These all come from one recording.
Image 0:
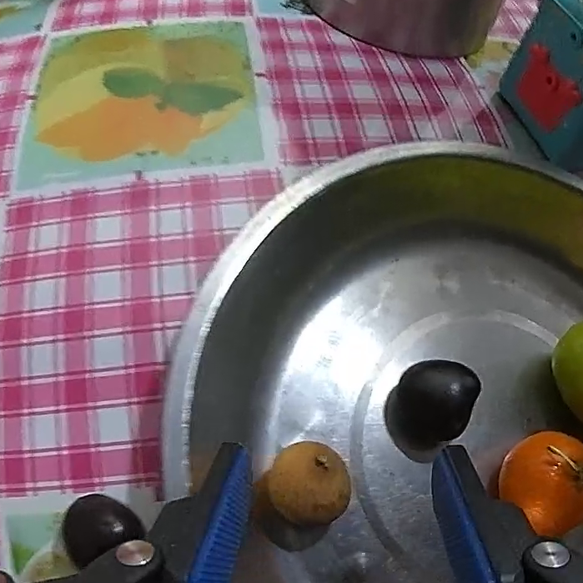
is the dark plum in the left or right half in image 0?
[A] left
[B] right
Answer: [B]
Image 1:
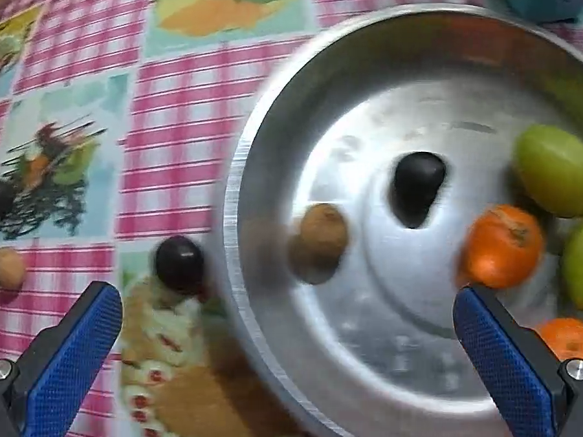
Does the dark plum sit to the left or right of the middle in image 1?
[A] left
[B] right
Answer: [B]
